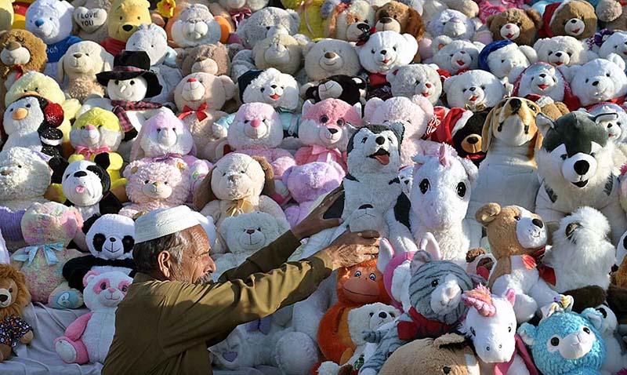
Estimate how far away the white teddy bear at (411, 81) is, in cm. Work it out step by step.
Edges: (386, 80), (441, 80)
Physical size: about 37.6 cm
Size in pixels = 441 - 386 = 55 px
Focal length: about 920 px
Depth = focal length * physical size / size in pixels = 920 * 37.6 / 55 = 628.9 cm
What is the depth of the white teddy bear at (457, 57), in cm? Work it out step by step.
Edges: (431, 46), (484, 46)
Physical size: about 39.5 cm
Size in pixels = 484 - 431 = 53 px
Depth = focal length * physical size / size in pixels = 920 * 39.5 / 53 = 685.7 cm
